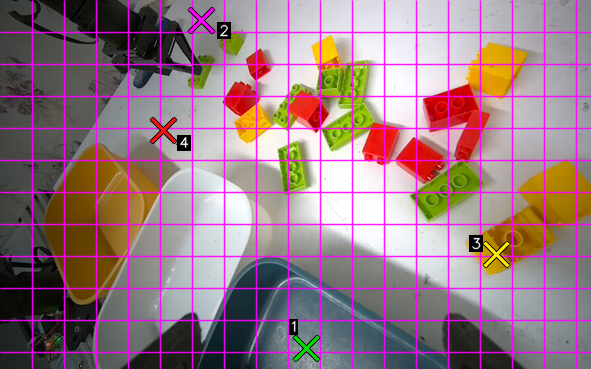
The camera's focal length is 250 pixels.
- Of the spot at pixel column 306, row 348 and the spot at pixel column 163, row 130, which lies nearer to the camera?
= spot at pixel column 306, row 348
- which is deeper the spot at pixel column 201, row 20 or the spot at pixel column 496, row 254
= spot at pixel column 201, row 20
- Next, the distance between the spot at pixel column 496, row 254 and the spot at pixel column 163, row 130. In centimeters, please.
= 54.5
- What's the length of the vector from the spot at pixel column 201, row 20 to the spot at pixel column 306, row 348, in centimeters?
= 62.1
